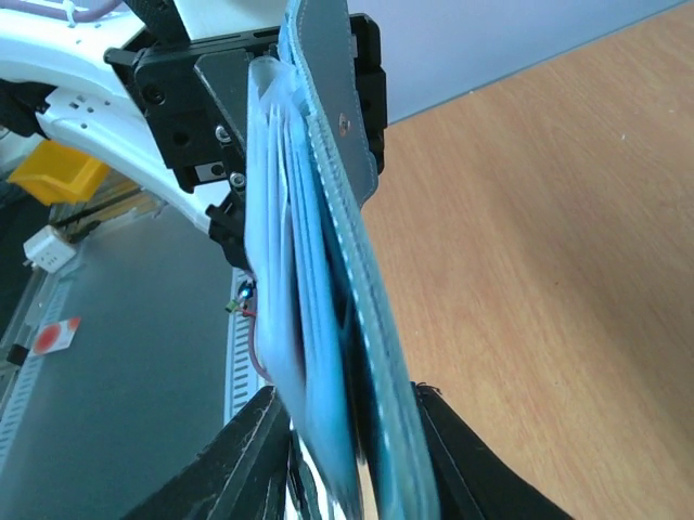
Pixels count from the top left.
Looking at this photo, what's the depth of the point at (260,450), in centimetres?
7.0 cm.
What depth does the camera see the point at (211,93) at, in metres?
0.144 m.
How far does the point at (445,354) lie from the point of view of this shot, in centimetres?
42.1 cm.
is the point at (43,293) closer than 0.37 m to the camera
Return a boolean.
False
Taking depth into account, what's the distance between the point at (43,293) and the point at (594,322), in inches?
33.7 in.
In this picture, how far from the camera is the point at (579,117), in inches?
21.2 in.
